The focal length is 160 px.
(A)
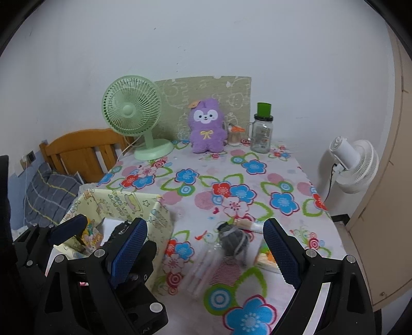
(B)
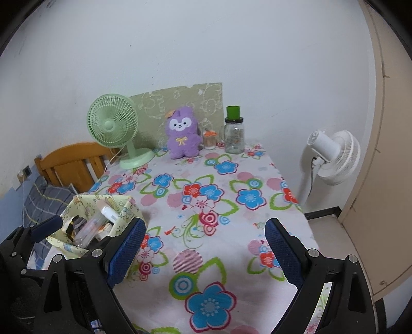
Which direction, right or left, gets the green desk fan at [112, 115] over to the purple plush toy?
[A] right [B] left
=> A
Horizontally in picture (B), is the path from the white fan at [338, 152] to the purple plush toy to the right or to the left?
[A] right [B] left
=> B
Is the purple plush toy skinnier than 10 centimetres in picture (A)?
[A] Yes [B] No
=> B
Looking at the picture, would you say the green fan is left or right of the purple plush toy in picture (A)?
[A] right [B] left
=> B
